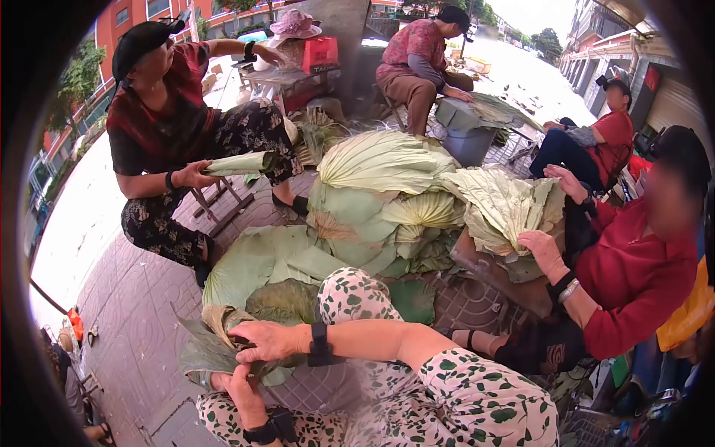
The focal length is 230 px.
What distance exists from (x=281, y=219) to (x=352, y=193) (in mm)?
426

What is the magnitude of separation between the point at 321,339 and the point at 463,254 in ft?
1.246

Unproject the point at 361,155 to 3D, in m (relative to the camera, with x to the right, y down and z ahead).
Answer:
(-0.047, -0.280, 0.788)

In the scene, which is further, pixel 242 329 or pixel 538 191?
pixel 538 191

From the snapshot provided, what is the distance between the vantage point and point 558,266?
39.5 centimetres

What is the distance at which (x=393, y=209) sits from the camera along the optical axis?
713mm

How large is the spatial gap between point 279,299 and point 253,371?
0.348 meters

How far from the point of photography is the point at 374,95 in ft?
4.598

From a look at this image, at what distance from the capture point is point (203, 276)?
734mm

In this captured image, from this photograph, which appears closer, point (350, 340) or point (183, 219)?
point (350, 340)

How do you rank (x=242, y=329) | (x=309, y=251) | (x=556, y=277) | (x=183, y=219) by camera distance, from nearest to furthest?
(x=242, y=329)
(x=556, y=277)
(x=309, y=251)
(x=183, y=219)

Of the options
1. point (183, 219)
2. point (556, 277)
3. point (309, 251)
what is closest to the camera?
point (556, 277)

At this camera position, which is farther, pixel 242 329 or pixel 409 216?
pixel 409 216

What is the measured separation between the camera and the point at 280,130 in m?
0.705

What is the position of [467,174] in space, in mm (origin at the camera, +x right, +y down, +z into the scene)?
(308, -198, 705)

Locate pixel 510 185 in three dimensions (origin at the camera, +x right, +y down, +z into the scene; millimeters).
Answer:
(457, -163, 665)

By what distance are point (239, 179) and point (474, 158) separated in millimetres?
1379

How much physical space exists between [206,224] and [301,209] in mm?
540

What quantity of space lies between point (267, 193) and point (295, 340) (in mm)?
939

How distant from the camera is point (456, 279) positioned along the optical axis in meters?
0.844

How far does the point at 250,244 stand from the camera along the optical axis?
0.798 metres

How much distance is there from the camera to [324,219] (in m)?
0.844

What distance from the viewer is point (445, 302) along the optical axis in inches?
31.59
